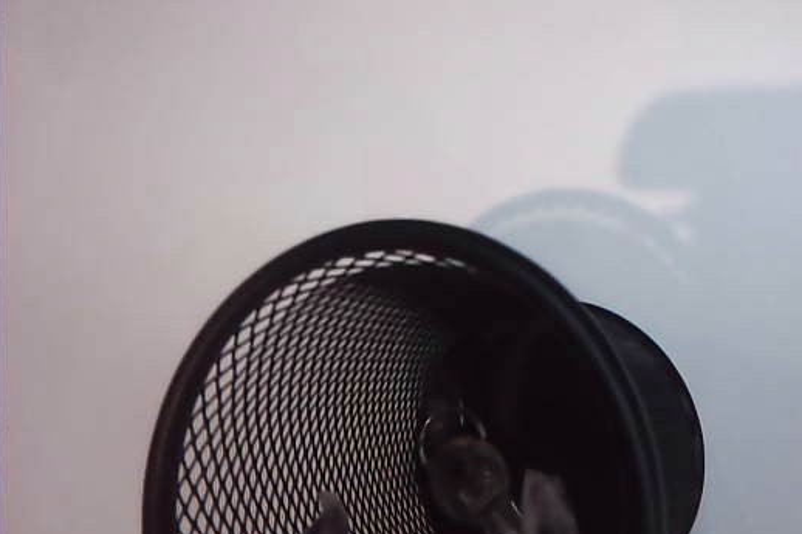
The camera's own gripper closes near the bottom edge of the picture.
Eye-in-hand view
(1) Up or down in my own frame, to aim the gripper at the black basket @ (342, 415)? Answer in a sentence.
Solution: For pointing at the black basket @ (342, 415), the required vertical shift in the gripper frame is down.
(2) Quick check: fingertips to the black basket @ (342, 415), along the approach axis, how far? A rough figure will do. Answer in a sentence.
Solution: Counting only the direction the gripper points, the black basket @ (342, 415) is ahead of the jaw tips by 6 centimeters.
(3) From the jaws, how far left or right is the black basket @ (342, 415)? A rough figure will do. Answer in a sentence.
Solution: The horizontal offset in the image from the tool tip to the black basket @ (342, 415) is 3 centimeters to the left.
